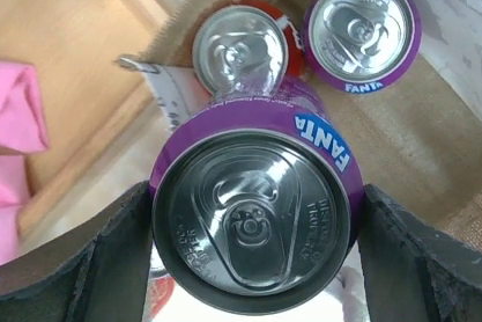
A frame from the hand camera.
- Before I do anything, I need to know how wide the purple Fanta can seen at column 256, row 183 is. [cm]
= 6.1
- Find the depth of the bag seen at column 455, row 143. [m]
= 0.336
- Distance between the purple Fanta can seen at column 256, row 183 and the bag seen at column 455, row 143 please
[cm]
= 26.3
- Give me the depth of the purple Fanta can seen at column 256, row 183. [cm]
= 12.0
